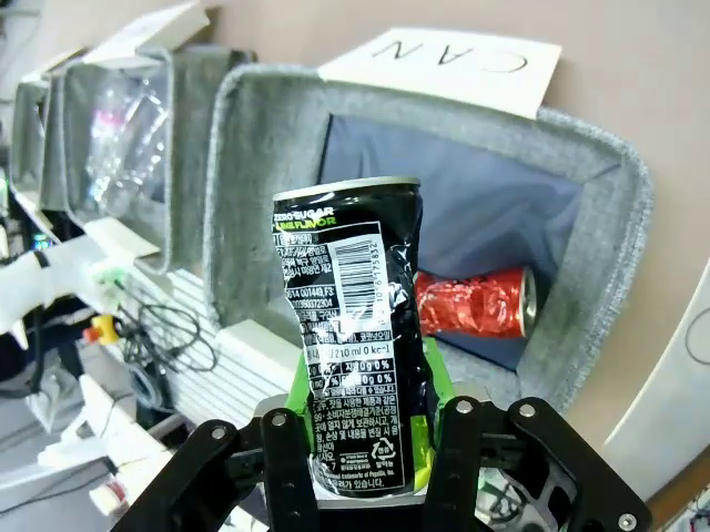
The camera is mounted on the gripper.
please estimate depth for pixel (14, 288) Roughly 0.547 m.
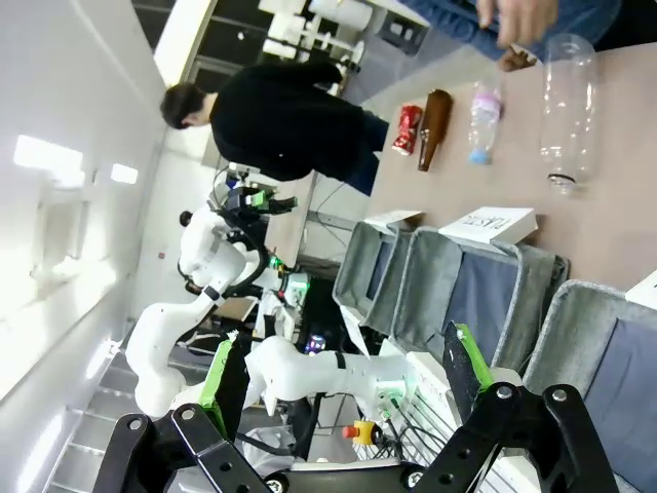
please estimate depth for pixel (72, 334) Roughly 2.899 m.
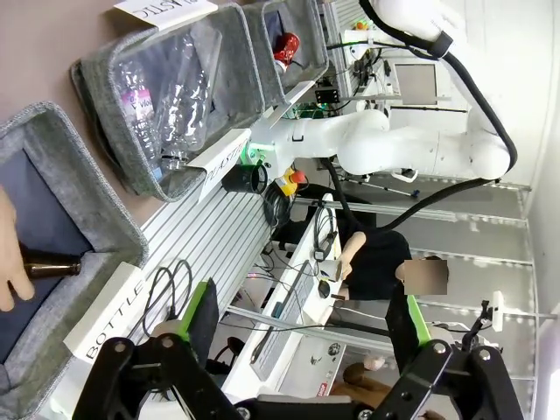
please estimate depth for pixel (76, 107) Roughly 0.371 m.
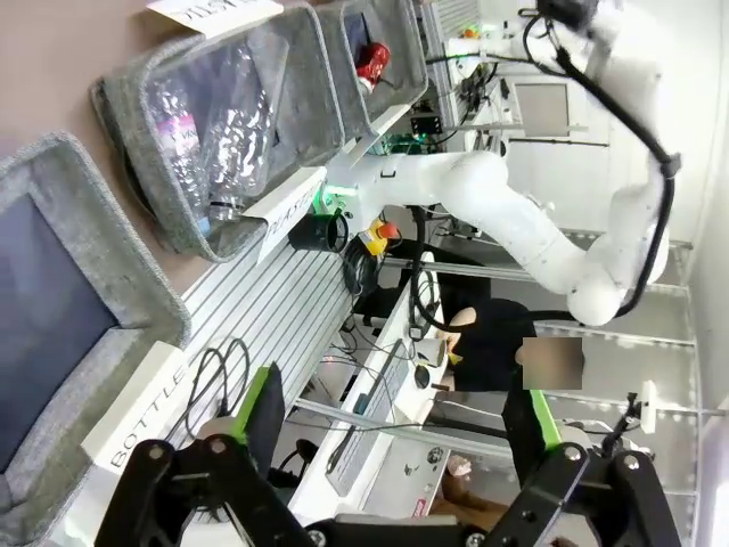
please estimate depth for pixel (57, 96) Roughly 0.308 m.
